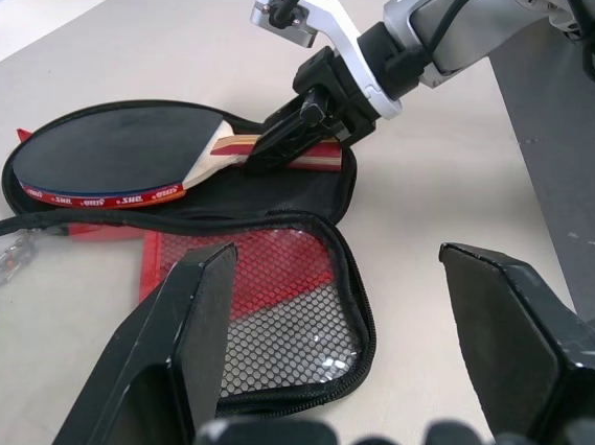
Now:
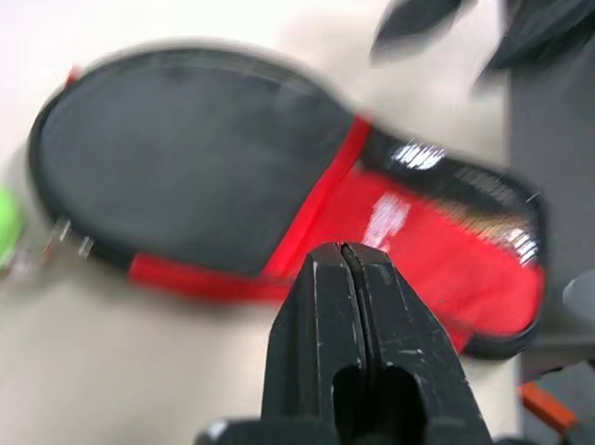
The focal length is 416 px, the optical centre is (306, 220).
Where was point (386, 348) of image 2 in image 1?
on the gripper
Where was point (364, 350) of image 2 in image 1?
on the gripper
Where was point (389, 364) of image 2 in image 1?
on the gripper
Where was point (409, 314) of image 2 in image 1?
on the gripper
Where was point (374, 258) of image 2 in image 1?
on the gripper
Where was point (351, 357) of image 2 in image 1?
on the gripper
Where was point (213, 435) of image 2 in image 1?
on the gripper
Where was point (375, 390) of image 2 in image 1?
on the gripper
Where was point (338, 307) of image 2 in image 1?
on the gripper
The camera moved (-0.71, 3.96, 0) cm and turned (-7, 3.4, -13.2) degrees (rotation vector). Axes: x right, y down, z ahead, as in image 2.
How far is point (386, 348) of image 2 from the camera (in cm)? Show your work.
Match in image 1: it moves with the camera, so can't triangulate
Depth: about 6.1 cm
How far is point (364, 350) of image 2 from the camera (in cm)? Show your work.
Match in image 1: it moves with the camera, so can't triangulate
Depth: about 6.1 cm
